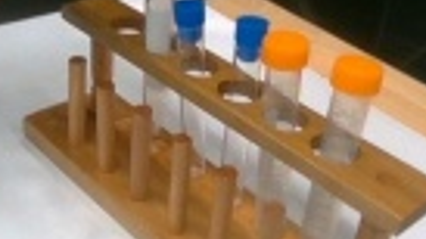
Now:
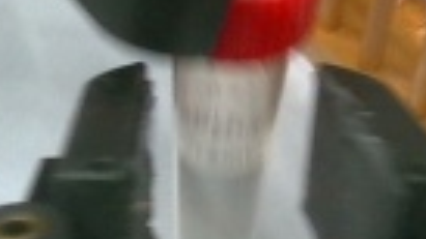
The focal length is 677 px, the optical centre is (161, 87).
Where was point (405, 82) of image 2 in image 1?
[164, 204]
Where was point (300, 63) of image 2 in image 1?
[86, 201]
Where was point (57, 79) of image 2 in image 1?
out of view
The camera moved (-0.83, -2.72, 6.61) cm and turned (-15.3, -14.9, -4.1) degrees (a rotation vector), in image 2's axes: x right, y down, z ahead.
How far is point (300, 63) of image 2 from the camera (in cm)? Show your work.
Same point in image 1: (86, 201)
Lens distortion: small
Without the rotation = (86, 201) rotated by (15.3, 14.9, 4.1) degrees = (263, 19)
Disparity in y = 19 − 63 = -44 px
Pixels from centre = 19 − 87 = -68 px
Depth = (focal length × move down − pixels from centre × move ahead) / disparity = (677 × (-2.72) − (-68) × 6.61) / (-44) = (-1841.44 − (-449.48)) / (-44) = -1391.96 / (-44) = 31.6 cm
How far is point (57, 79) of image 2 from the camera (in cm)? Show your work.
Same point in image 1: out of view, so can't triangulate
Depth ≈ 32.4 cm
